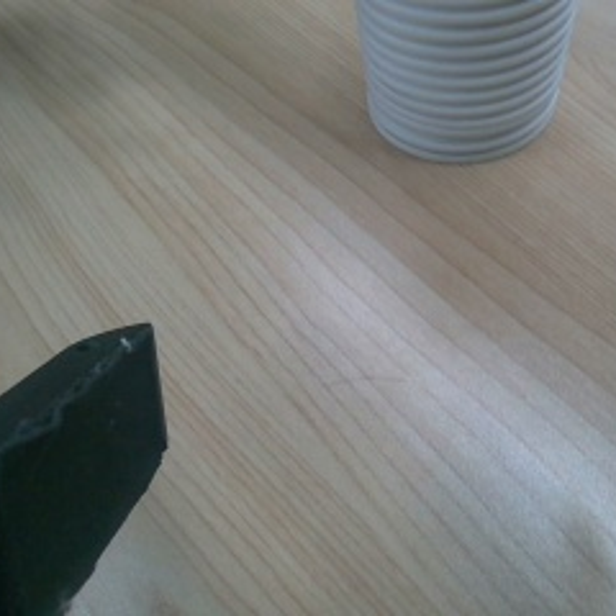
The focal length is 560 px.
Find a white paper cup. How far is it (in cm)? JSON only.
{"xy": [465, 57], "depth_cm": 16.6}
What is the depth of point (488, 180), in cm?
19.6
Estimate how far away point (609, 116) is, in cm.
20.8
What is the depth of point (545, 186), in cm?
19.3
